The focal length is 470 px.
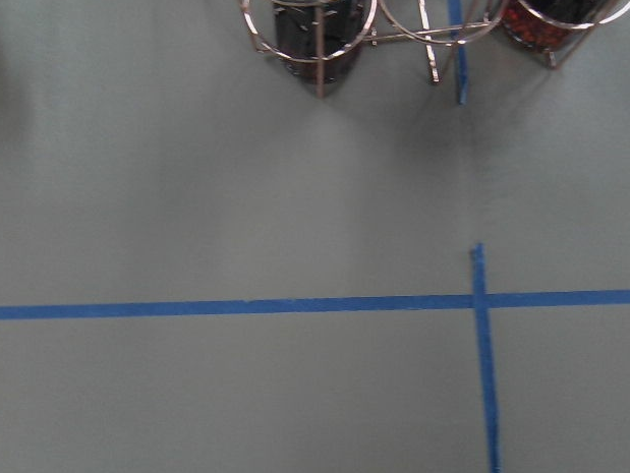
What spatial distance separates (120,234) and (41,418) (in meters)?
0.146

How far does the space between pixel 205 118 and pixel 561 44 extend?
26.7 cm

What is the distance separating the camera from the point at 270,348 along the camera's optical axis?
34.0cm

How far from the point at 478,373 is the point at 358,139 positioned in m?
0.190

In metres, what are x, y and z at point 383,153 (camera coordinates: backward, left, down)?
(-0.357, -0.051, -0.063)

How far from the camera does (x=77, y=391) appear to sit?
344 millimetres

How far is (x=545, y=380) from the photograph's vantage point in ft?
1.068

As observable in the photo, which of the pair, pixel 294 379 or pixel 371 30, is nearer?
pixel 294 379

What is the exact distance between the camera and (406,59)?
367mm

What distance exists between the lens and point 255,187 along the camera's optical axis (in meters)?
0.359

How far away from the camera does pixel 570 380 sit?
0.324 m

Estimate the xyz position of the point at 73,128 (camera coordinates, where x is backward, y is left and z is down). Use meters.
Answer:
(-0.375, 0.191, -0.086)

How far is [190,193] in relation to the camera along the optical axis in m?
0.361

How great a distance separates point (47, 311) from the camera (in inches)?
13.94

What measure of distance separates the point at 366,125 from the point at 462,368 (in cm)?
19.0

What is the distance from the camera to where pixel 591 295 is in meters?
0.333

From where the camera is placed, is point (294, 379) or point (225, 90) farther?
point (225, 90)

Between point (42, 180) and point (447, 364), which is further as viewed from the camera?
point (42, 180)

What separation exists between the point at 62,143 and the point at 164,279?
13.8 cm

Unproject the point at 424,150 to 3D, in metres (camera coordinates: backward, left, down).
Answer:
(-0.356, -0.082, -0.065)

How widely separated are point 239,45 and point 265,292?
0.197 metres
